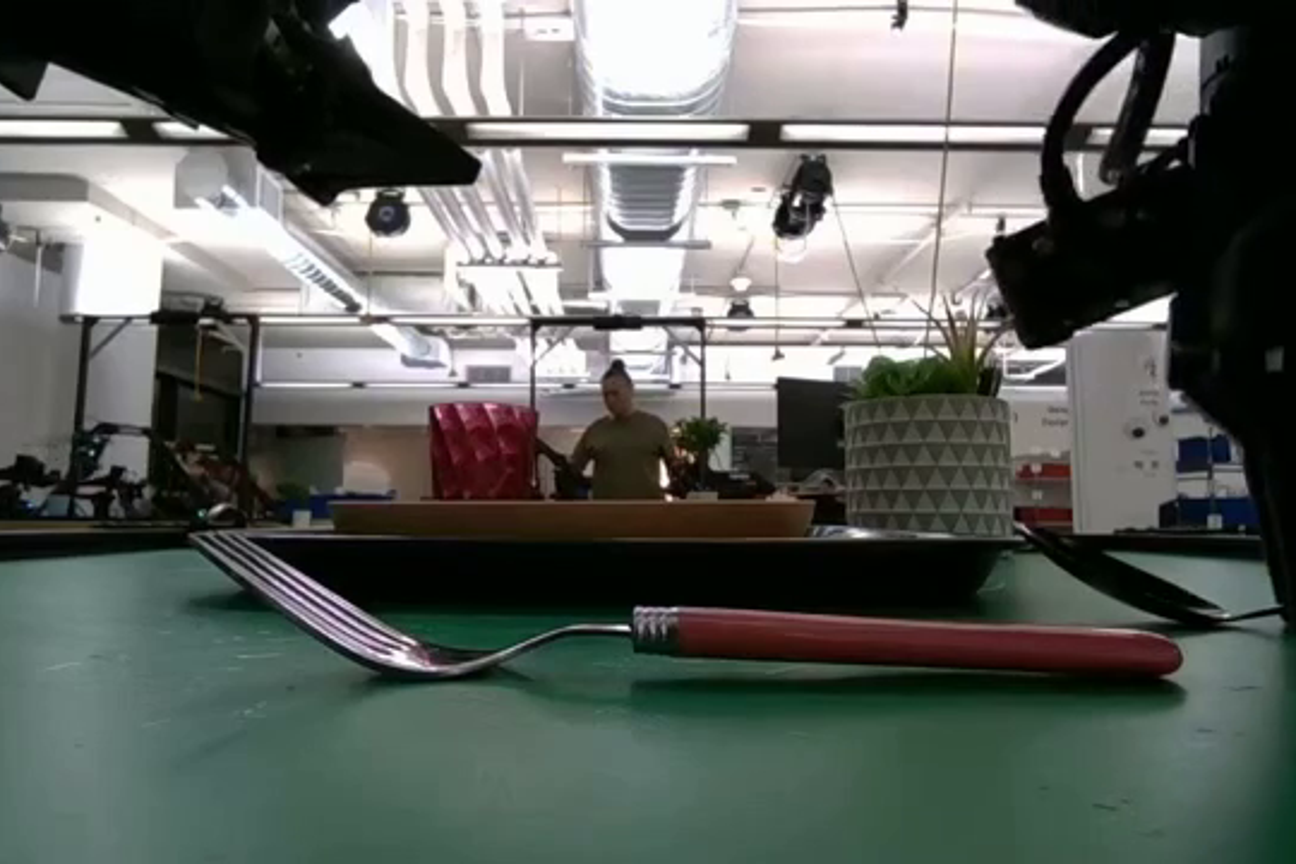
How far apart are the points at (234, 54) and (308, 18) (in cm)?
11.4
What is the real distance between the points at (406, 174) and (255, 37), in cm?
9.8
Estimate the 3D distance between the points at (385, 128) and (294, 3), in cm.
6.7
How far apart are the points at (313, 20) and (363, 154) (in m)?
0.08
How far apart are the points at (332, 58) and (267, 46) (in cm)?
5.7
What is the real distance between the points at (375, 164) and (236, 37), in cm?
8.7
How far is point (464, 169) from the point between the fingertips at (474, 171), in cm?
0.7
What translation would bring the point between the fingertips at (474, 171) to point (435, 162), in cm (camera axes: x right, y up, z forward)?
-1.6, 0.1, -1.2
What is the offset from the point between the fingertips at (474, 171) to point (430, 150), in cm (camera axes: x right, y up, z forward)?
-1.8, 0.6, -1.3
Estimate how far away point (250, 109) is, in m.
0.29
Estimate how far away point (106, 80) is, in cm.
35.3
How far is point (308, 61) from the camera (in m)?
0.34
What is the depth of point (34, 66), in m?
0.36
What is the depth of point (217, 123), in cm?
35.9
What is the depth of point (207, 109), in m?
0.35
